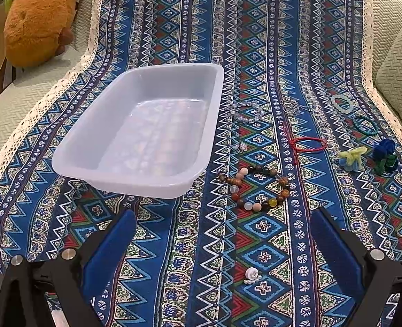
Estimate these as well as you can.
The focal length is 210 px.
Operator: Calculate the distance from the point at [231, 129] to the patterned blue cloth at [187, 25]. Roughly is fine. Say it as you would aloud.
Robot: thirty centimetres
Operator: Calculate the distance from the empty translucent tray at [142, 130] to the point at [383, 130]. Roughly is fine. Say it as you would aloud.
Robot: forty-seven centimetres
Operator: Calculate the distance from the point at [116, 95] to the point at [152, 19]. Roughly is fine. Say it as you would aloud.
Robot: twenty-five centimetres
Operator: Calculate the distance from the point at [181, 45] to the point at [258, 290]. Roughly is fine. Say it as you would aloud.
Robot: fifty-one centimetres
